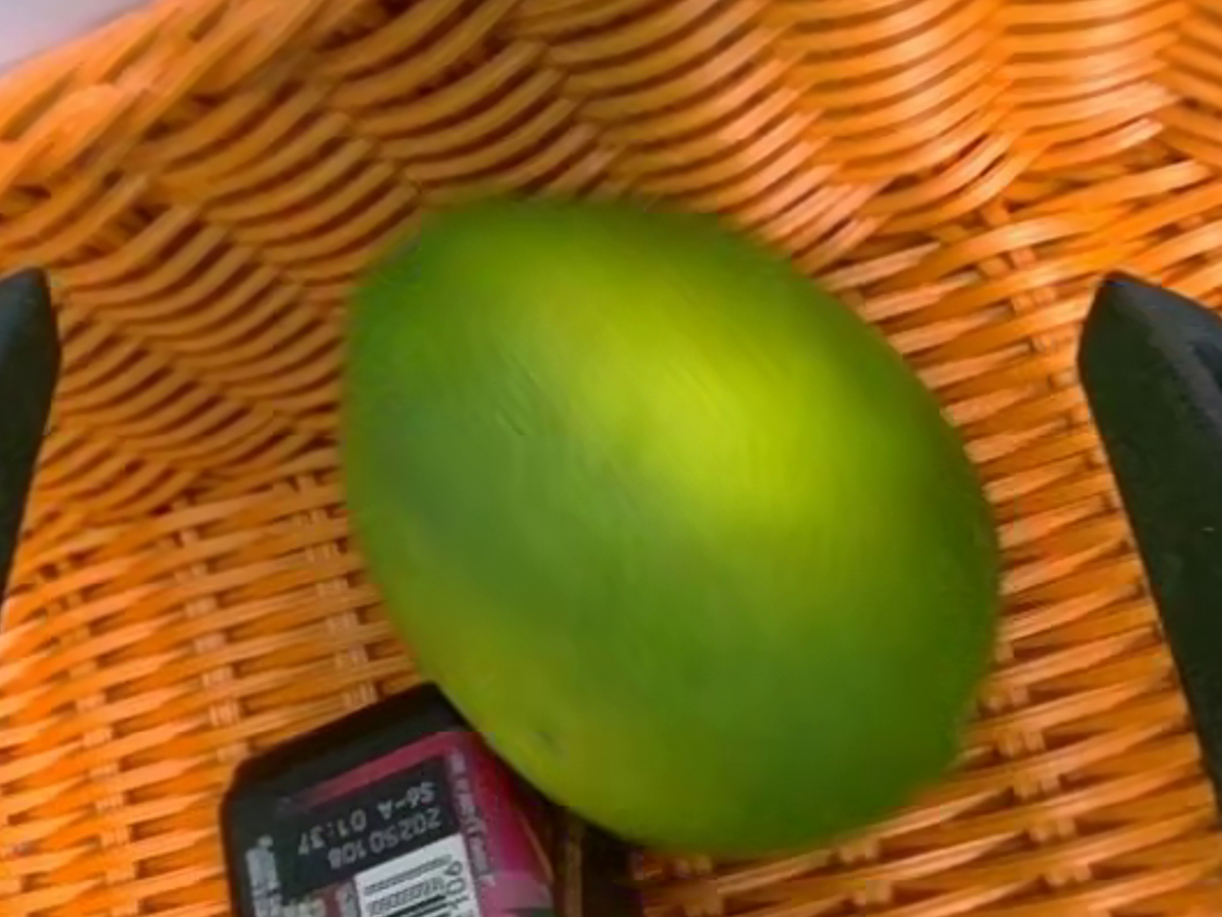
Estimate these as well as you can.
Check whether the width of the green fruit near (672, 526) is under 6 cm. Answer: no
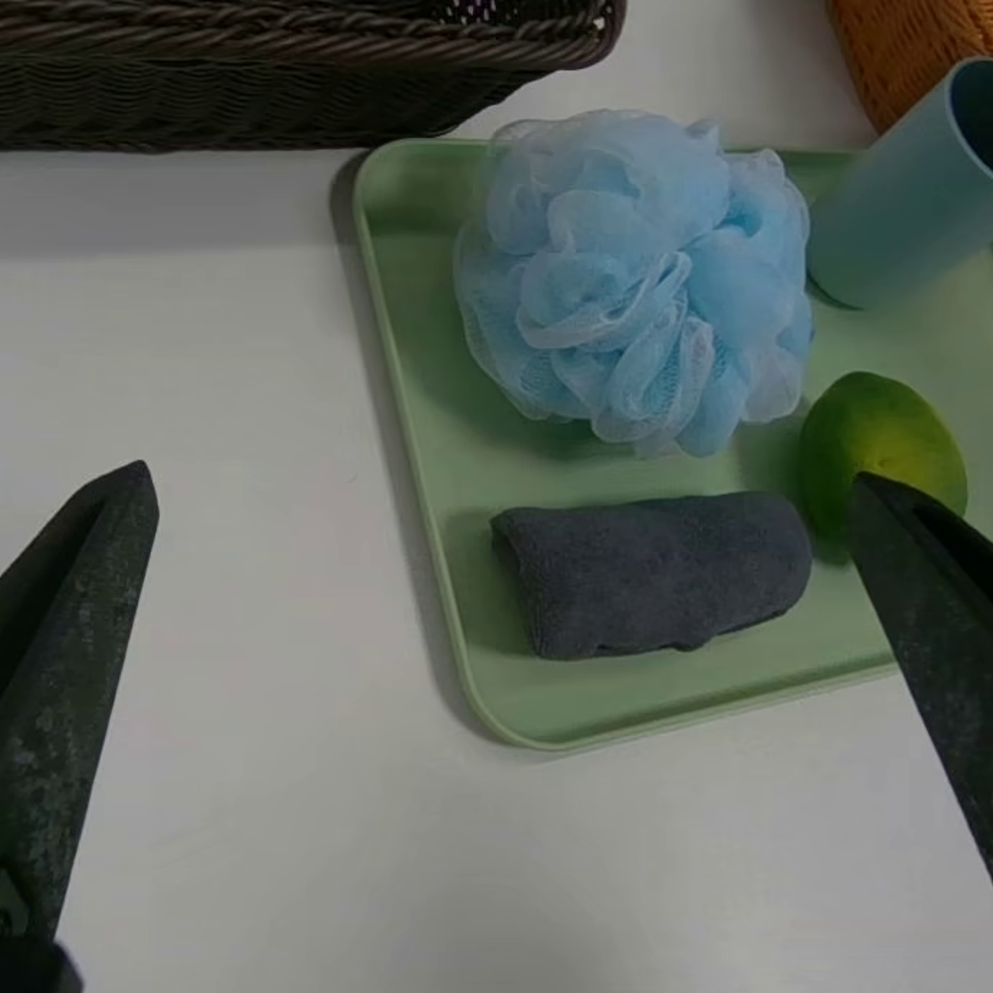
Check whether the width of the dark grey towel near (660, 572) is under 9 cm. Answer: yes
